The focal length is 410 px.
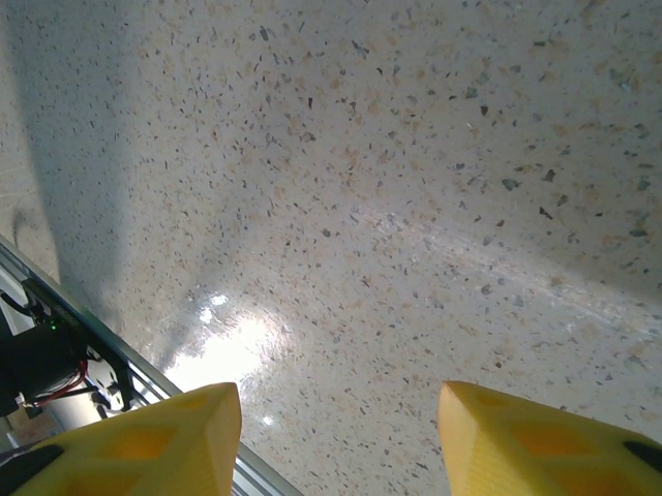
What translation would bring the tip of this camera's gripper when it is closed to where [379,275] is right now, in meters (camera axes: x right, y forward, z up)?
(0.016, 0.057, 0.026)

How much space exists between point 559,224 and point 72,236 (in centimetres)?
35.4

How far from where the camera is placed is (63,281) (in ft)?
1.294

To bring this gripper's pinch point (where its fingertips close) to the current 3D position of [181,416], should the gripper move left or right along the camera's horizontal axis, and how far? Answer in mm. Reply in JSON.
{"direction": "left", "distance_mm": 29}

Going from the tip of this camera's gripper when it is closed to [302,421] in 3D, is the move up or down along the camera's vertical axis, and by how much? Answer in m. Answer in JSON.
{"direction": "down", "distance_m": 0.058}

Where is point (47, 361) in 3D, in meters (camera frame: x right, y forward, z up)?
(-0.280, 0.392, -0.107)

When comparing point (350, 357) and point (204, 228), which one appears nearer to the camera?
point (350, 357)

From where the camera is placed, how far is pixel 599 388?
0.116 m

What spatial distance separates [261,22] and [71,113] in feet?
0.579

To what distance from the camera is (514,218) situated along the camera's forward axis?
0.370 feet

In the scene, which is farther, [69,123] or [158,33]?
[69,123]

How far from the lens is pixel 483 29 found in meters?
0.100

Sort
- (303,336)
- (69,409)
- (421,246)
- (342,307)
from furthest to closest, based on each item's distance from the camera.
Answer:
(69,409) → (303,336) → (342,307) → (421,246)

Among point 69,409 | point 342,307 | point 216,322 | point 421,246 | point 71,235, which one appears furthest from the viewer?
point 69,409

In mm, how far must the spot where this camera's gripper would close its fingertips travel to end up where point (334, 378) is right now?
100

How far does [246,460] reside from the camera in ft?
0.954

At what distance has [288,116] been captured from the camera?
148 millimetres

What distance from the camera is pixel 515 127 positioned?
4.10 inches

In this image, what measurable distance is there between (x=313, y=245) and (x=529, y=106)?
9.2 cm

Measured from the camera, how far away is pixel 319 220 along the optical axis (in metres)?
0.158

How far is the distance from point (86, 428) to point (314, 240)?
0.349ft

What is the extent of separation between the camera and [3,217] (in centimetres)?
44.3

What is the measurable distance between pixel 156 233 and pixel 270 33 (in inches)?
5.79

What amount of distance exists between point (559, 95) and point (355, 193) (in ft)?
0.223

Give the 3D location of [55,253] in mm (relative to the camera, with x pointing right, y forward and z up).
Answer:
(-261, 378, -1)

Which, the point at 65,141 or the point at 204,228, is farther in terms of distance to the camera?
the point at 65,141

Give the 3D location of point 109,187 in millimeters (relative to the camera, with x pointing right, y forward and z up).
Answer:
(-143, 257, 41)
